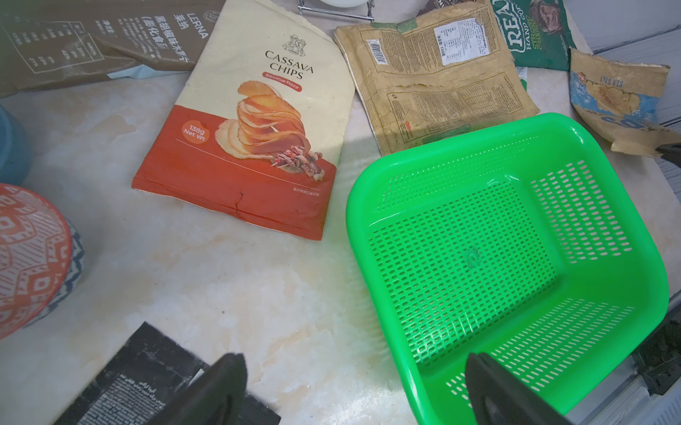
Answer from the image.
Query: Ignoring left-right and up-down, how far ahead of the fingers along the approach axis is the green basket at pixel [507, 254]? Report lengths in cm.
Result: 22.9 centimeters.
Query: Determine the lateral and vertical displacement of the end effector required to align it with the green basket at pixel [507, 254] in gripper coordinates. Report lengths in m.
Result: Right: 0.233 meters / down: 0.105 meters.
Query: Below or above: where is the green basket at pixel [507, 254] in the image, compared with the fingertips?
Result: Above.
